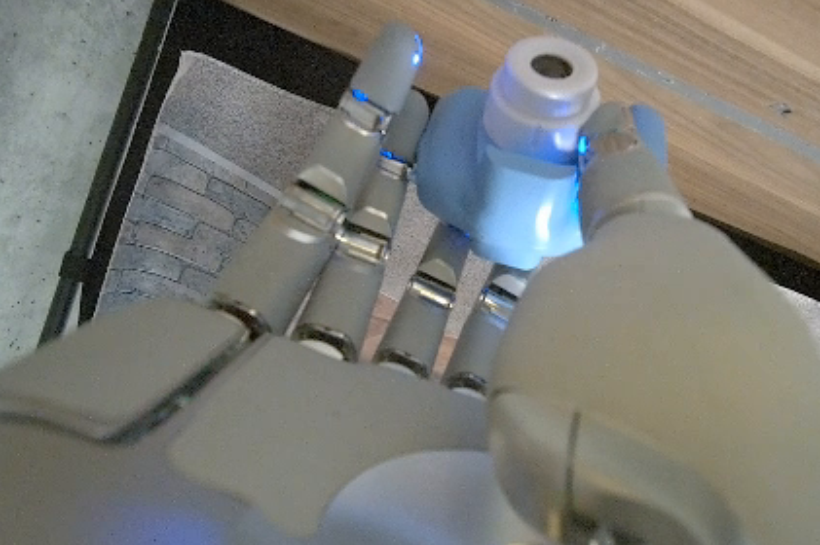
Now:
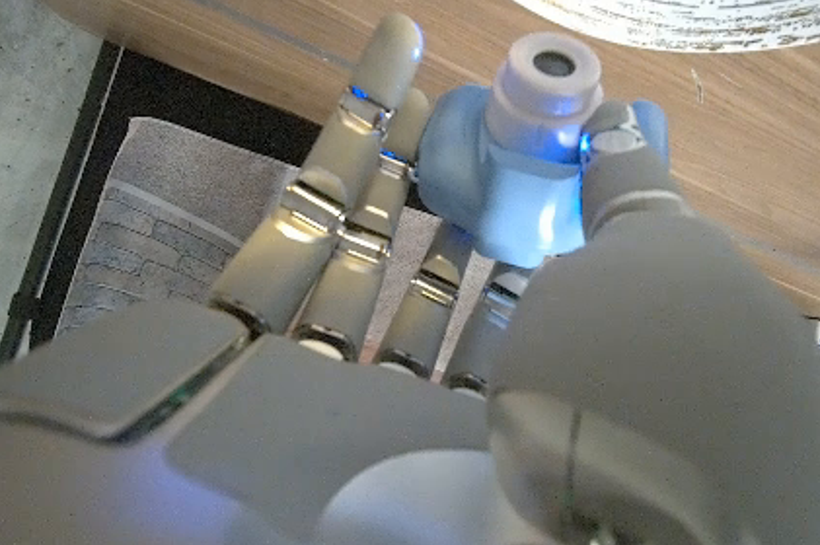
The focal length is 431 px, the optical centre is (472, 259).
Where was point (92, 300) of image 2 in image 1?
[141, 264]
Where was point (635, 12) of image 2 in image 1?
out of view
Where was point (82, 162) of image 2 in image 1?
[137, 114]
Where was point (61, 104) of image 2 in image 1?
[119, 50]
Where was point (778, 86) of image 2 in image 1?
out of view
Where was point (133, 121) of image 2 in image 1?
[185, 56]
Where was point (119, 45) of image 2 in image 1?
out of view
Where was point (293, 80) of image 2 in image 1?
[365, 8]
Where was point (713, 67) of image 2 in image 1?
out of view
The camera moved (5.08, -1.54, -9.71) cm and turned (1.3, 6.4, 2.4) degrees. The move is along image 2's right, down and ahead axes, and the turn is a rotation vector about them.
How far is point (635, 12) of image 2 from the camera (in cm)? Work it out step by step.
In image 1: out of view, so can't triangulate
Estimated depth ≈ 23.0 cm
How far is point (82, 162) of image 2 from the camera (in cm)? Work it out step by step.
In image 1: (137, 114)
Lens distortion: small, but non-square pixels can throw off triangulation
Estimated depth ≈ 56.3 cm
